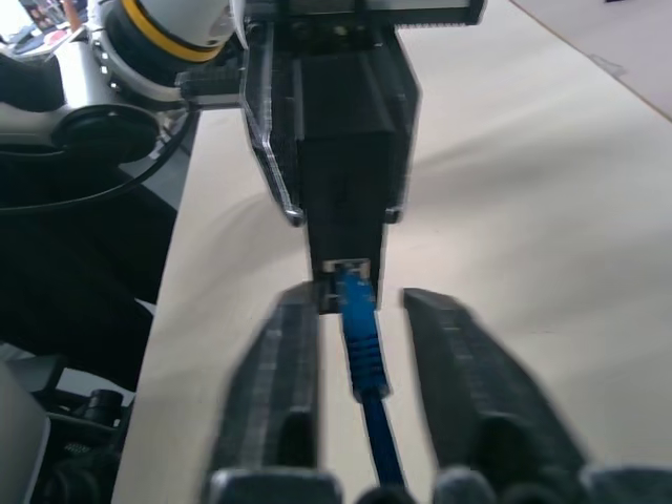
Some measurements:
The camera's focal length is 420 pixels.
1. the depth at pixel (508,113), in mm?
308 millimetres
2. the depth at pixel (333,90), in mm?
94 millimetres
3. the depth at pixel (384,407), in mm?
87 millimetres
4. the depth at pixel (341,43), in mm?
110 millimetres
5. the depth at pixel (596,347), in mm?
186 millimetres
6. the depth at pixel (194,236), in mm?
374 millimetres
